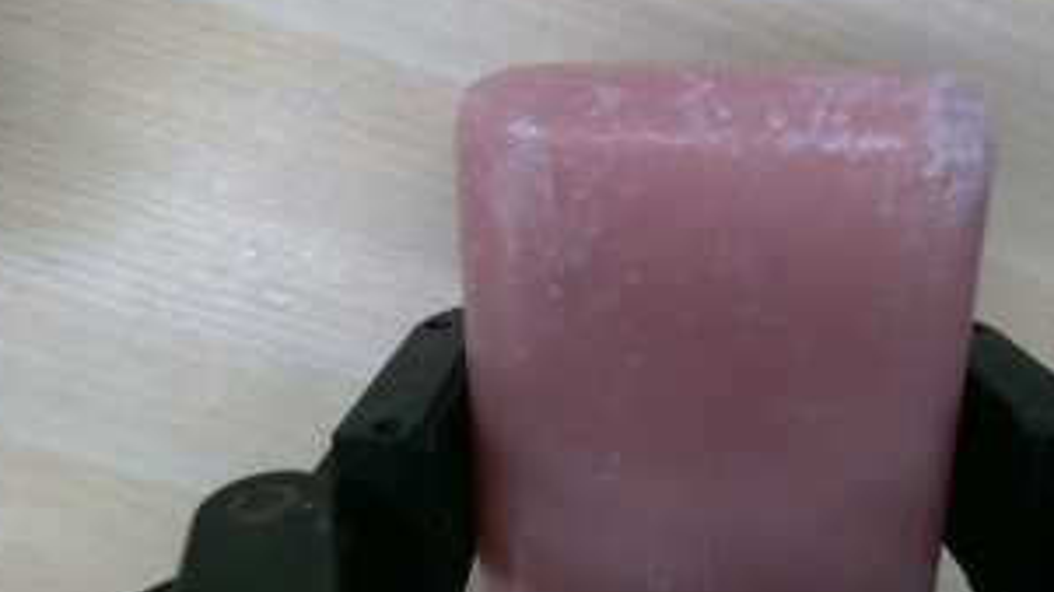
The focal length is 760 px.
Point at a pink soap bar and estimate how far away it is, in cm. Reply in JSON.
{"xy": [723, 215], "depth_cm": 6.9}
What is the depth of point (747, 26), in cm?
11.4
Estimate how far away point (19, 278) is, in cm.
12.6
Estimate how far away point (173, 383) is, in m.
0.130
